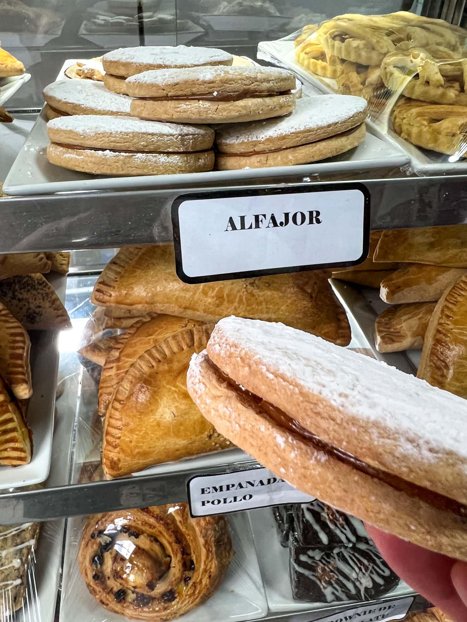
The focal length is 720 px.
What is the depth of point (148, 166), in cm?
36.0
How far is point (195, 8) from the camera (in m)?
0.470
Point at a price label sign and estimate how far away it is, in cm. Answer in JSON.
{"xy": [269, 231], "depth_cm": 37.2}
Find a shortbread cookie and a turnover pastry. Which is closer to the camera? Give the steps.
Shortbread cookie: pixel (128, 146), depth ≈ 35.6 cm
Turnover pastry: pixel (223, 297), depth ≈ 47.1 cm
Compare the depths: 35.6 < 47.1
Closer: shortbread cookie
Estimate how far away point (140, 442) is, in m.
0.433
